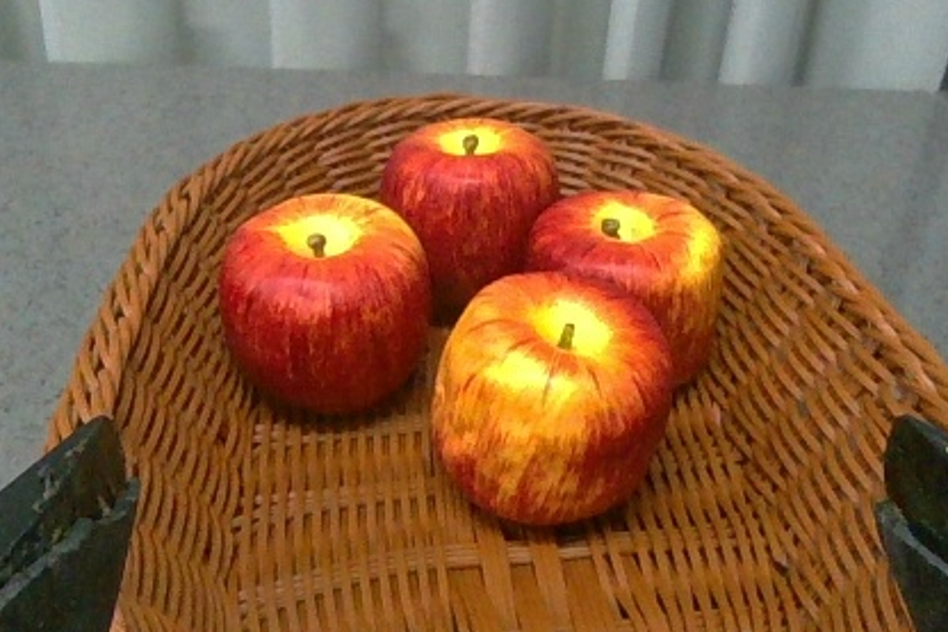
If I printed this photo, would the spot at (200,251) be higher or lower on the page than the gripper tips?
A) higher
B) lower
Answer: A) higher
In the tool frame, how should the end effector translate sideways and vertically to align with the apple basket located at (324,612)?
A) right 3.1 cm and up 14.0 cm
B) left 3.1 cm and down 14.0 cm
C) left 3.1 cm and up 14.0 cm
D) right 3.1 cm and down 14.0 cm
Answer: B) left 3.1 cm and down 14.0 cm
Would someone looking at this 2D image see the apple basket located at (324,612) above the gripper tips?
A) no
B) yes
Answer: A) no
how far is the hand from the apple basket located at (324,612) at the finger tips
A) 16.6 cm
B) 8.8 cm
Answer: A) 16.6 cm
